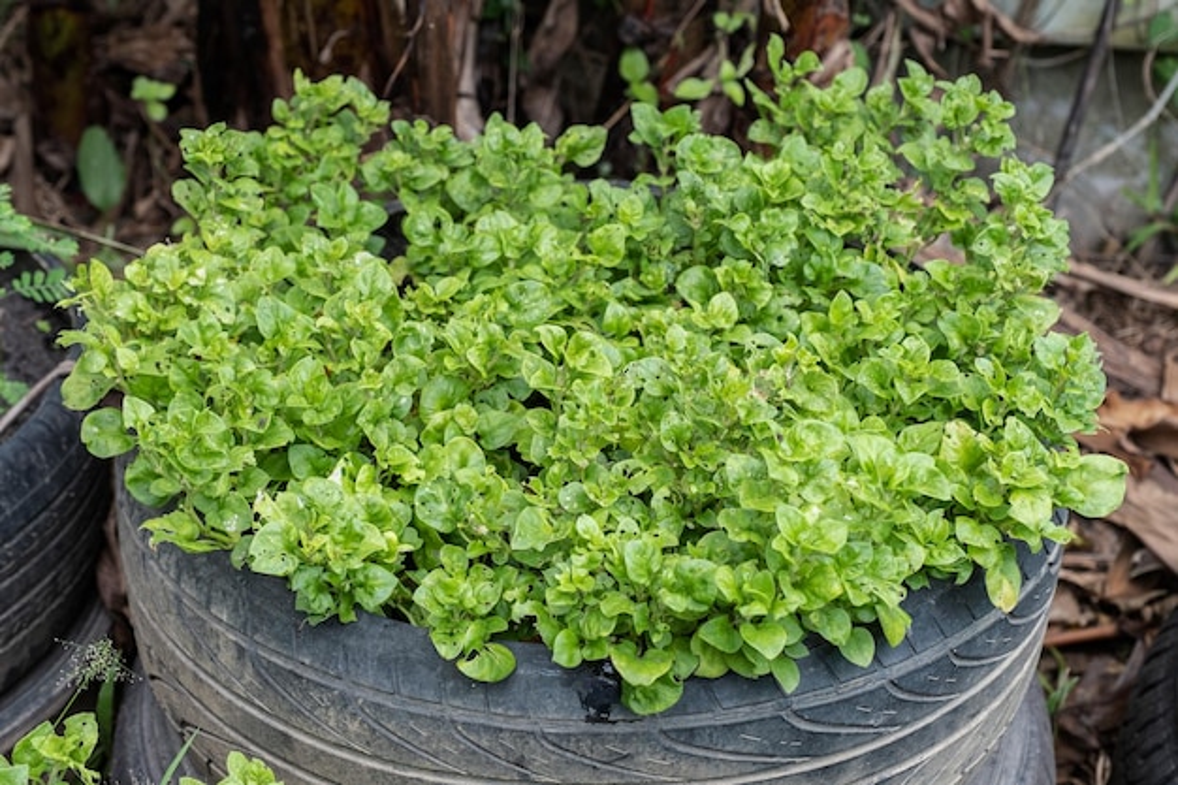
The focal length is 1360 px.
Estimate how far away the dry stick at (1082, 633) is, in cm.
295.7
